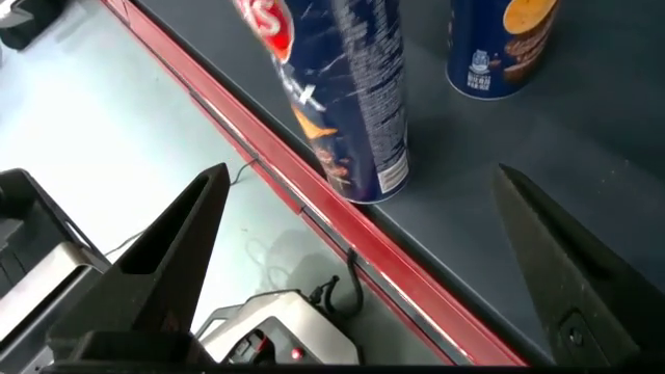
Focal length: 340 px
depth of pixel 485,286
21.0 centimetres.
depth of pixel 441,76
27.8 centimetres.
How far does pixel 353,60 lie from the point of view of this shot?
12.9 centimetres.
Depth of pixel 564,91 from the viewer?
24.3 centimetres.
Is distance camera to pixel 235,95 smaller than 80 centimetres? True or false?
True.
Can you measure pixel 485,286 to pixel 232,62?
31.2 centimetres.
